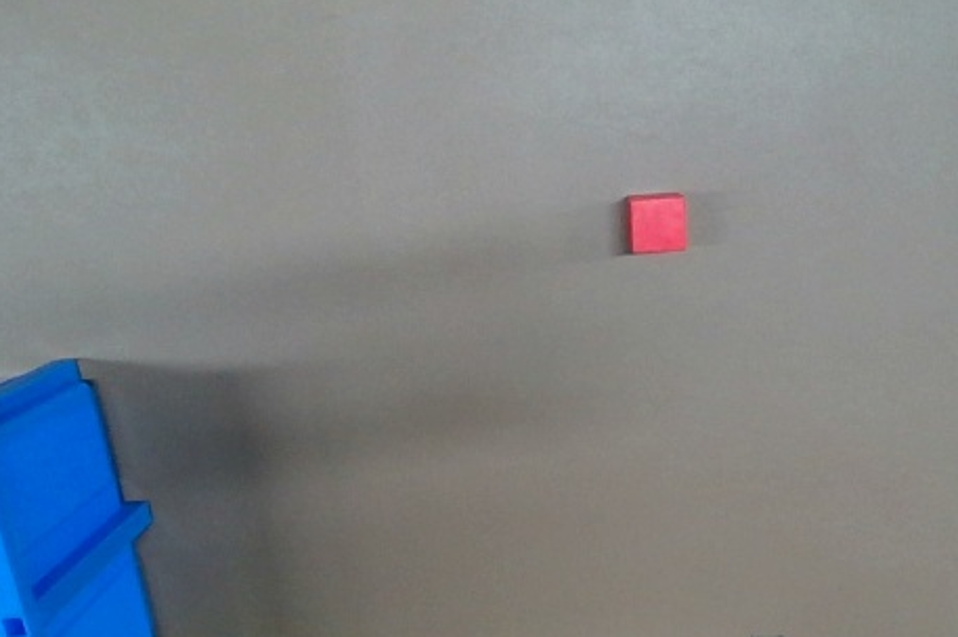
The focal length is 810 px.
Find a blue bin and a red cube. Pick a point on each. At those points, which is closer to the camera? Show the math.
Blue bin: at (13, 564), depth: about 45.9 cm
Red cube: at (657, 225), depth: about 52.3 cm
Compare the depths: 45.9 < 52.3
Closer to the camera: blue bin
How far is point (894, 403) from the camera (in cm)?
59.1
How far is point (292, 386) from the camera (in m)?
0.587
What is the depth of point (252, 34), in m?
0.521
